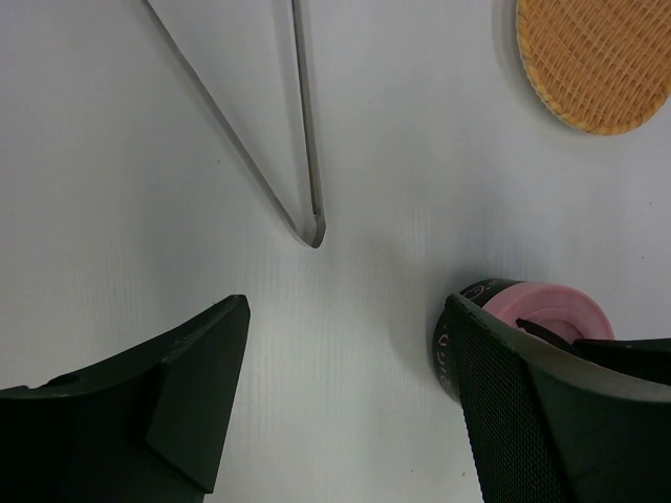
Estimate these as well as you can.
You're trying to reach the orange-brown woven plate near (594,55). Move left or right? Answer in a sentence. Pretty sure it's right.
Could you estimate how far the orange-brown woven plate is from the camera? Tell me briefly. 364 millimetres.
